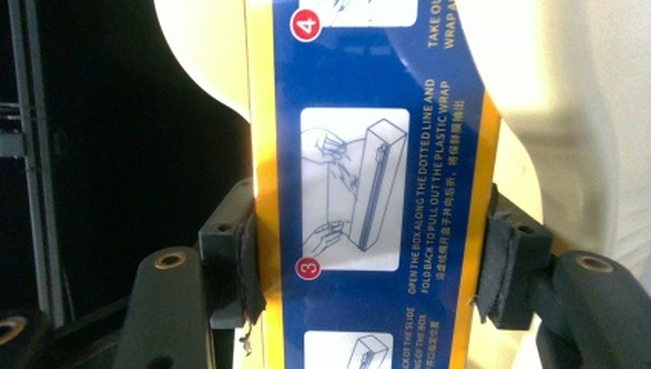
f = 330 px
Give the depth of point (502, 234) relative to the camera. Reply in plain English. In camera coordinates, point (502, 234) has a depth of 0.075 meters.
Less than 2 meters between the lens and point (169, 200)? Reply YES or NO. YES
